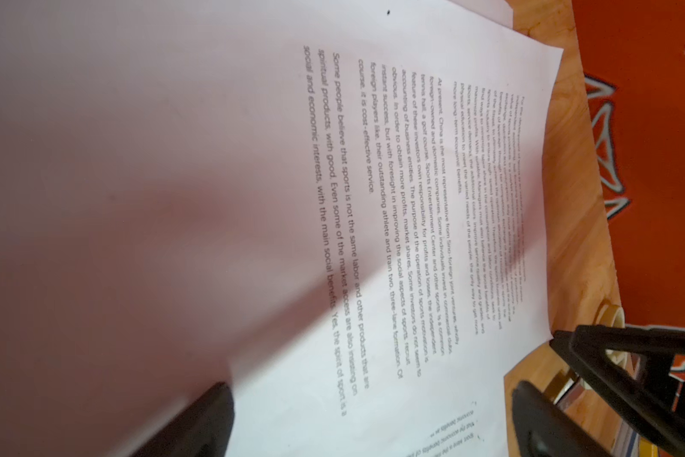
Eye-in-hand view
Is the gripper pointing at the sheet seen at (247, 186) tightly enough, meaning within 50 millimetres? No
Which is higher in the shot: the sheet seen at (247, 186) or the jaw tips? The sheet seen at (247, 186)
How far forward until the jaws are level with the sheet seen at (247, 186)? Roughly 34 millimetres
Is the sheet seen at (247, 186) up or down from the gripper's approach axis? Up
